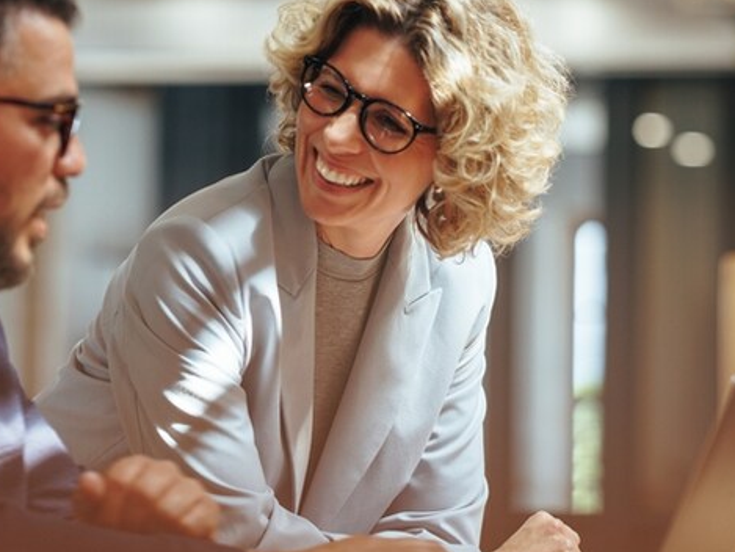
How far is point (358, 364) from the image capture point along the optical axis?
2132mm

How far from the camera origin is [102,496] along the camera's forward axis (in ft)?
4.84

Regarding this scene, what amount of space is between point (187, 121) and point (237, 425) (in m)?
7.07

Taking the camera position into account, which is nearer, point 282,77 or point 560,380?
point 282,77

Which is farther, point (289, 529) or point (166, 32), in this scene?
point (166, 32)

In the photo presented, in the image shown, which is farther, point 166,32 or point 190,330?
point 166,32

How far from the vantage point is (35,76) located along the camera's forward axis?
1.55m

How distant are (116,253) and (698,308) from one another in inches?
93.8

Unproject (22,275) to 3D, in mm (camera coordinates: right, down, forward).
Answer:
(-246, -1, 1575)

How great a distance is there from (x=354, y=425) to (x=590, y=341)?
22.4ft

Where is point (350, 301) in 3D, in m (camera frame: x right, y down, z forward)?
(-0.02, 0.03, 2.15)

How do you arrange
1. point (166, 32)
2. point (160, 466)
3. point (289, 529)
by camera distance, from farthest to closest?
point (166, 32), point (289, 529), point (160, 466)

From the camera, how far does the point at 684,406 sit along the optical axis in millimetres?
8760

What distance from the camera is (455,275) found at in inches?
87.5

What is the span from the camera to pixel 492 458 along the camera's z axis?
7381 mm

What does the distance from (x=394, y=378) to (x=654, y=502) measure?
22.1ft

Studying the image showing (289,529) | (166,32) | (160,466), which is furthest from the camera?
(166,32)

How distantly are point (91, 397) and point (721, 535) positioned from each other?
2.12ft

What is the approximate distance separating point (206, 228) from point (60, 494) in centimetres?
37

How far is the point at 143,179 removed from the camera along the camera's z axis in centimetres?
900

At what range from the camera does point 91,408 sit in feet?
6.99

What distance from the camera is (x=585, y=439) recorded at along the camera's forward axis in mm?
8902

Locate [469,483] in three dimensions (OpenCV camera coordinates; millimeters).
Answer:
(103, 210, 2232)
